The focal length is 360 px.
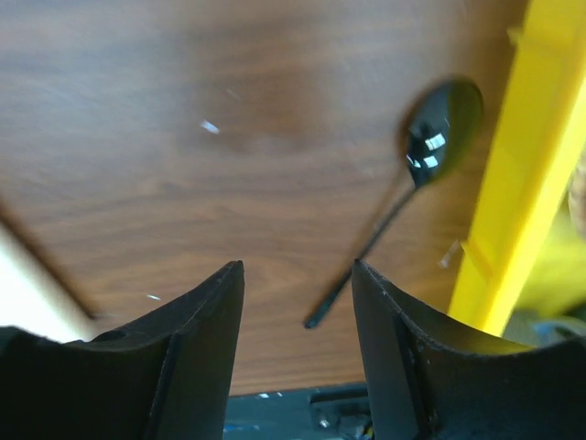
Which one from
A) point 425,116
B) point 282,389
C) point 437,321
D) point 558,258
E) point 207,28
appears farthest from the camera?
point 282,389

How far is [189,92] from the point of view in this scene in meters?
0.17

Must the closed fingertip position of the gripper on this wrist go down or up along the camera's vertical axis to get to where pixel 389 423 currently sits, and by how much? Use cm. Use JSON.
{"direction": "down", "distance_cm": 3.1}

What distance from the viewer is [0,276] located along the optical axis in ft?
0.68

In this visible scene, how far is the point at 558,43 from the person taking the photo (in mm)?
134

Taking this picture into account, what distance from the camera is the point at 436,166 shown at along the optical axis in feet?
0.62

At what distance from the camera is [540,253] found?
0.26m

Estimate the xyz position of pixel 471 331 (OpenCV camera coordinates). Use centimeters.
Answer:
(3.7, 2.3, 7.8)

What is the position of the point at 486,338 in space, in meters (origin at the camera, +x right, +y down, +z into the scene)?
(0.037, 0.023, 0.071)

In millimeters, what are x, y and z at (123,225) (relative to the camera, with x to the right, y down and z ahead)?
(-107, 0, 216)

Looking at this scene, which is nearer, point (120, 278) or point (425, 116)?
point (425, 116)

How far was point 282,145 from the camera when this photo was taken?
0.627 feet

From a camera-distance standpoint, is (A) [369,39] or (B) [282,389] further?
(B) [282,389]

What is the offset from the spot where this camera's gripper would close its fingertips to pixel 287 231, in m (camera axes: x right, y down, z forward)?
(-0.006, -0.014, 0.080)

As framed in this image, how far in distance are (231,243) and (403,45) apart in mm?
148

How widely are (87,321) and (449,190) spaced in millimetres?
270

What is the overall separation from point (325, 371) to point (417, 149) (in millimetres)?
243

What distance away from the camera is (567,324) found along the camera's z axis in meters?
0.25

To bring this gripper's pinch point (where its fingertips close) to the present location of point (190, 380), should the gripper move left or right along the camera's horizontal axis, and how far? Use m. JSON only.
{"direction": "left", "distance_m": 0.023}

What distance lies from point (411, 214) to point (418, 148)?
5.6cm

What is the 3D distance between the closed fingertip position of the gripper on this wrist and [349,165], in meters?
0.08

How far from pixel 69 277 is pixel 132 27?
17.0 centimetres

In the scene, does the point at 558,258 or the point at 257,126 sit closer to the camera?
the point at 257,126

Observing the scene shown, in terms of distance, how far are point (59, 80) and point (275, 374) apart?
287 millimetres

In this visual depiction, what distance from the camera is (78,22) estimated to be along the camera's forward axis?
148 mm

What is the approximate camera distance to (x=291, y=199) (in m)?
0.21

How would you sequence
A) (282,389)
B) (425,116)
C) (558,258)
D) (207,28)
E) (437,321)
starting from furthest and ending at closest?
(282,389), (558,258), (425,116), (207,28), (437,321)
